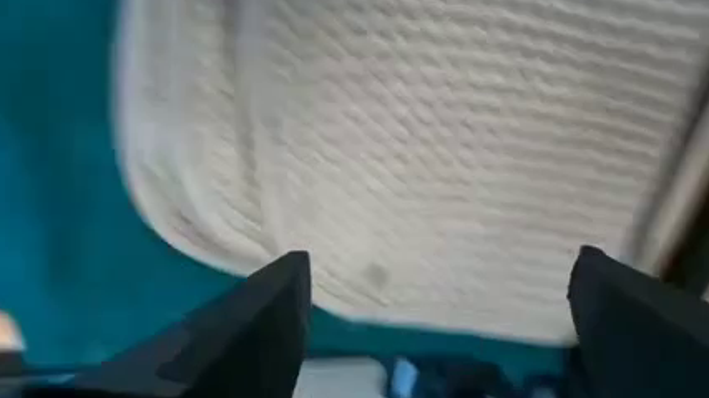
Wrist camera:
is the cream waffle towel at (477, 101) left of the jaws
No.
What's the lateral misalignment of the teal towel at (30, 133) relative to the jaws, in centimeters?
Roughly 12.0 centimeters to the left for the teal towel at (30, 133).
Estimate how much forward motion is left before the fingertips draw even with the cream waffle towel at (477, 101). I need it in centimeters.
Around 7.6 centimeters to go.
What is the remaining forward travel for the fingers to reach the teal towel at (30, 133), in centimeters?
About 6.0 centimeters.
